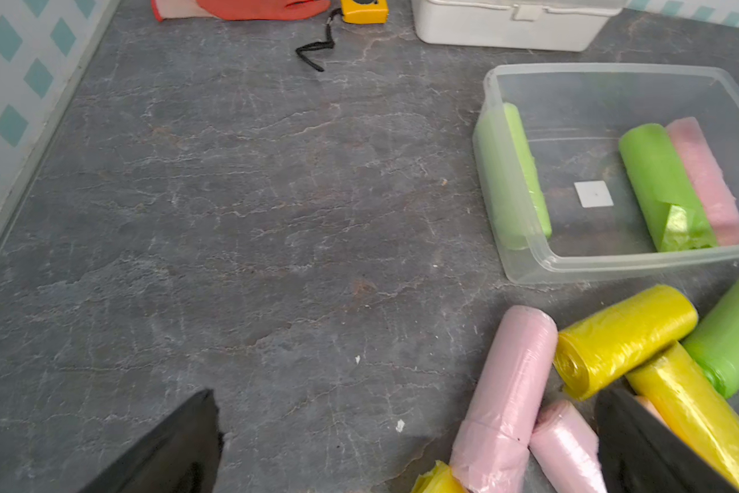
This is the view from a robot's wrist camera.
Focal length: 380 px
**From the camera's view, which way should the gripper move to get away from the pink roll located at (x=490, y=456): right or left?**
left

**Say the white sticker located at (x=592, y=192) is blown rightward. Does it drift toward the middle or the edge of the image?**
the edge

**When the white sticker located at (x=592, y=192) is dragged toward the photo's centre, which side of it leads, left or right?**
left

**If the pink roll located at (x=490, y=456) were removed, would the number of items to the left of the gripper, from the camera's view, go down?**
no

